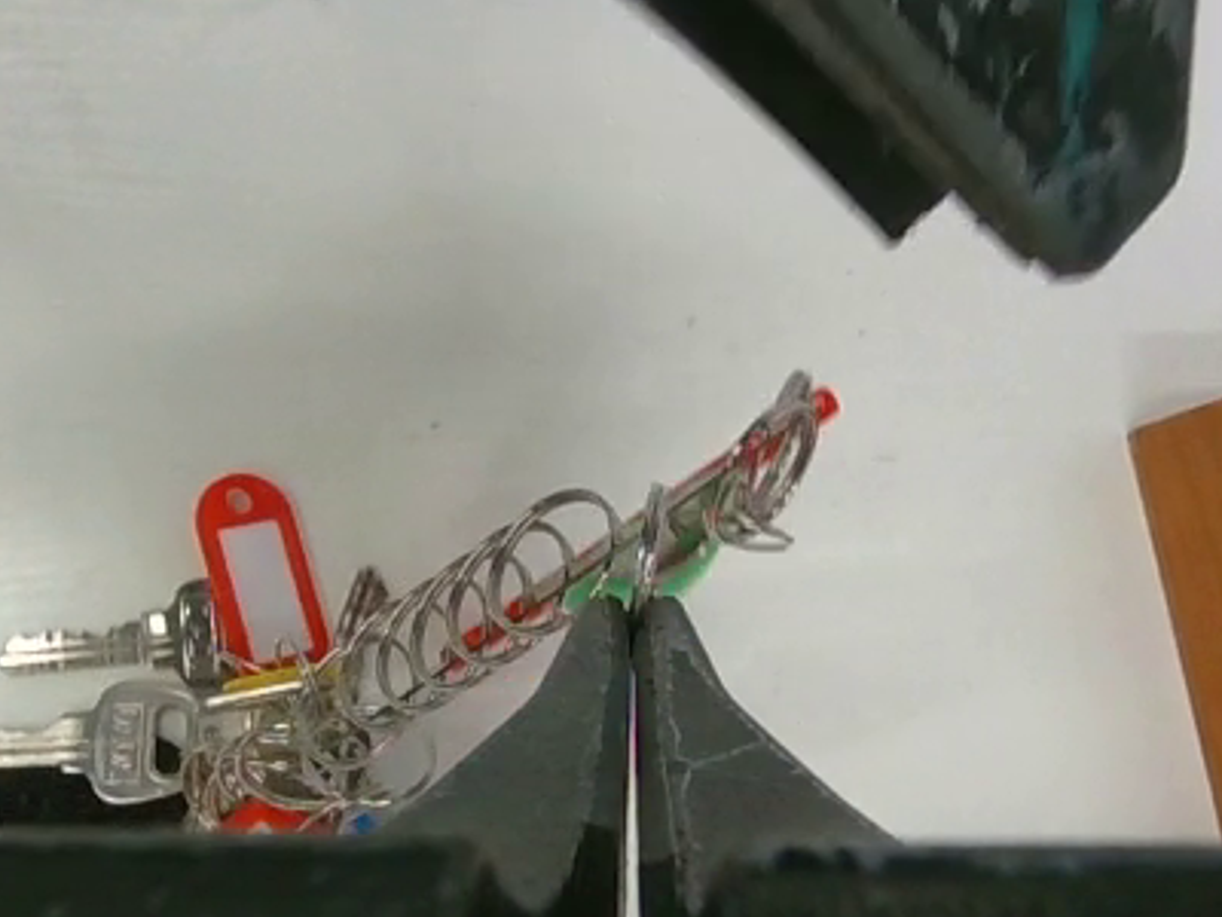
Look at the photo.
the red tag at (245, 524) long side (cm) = 4.1
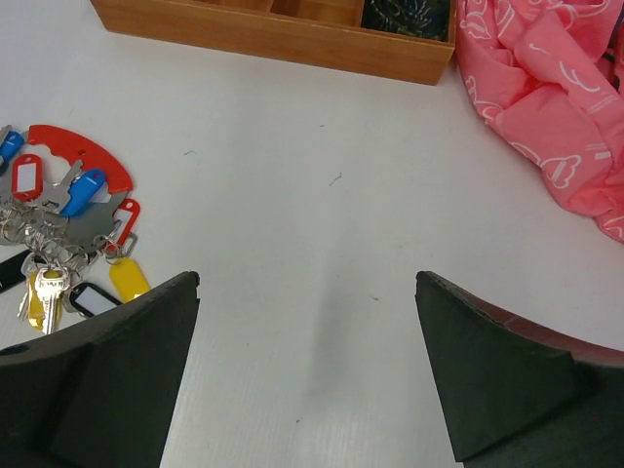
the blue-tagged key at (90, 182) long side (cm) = 4.8
